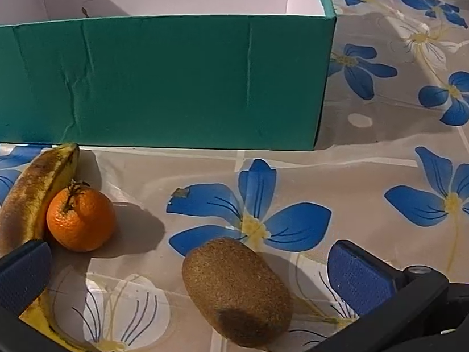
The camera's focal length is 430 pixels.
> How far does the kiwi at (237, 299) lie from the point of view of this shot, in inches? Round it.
8in or so.
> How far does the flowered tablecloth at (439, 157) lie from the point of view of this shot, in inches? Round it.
12in or so.
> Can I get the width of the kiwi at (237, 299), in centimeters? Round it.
Close to 4cm.
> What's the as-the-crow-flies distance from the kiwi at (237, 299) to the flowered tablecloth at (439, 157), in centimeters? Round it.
21cm
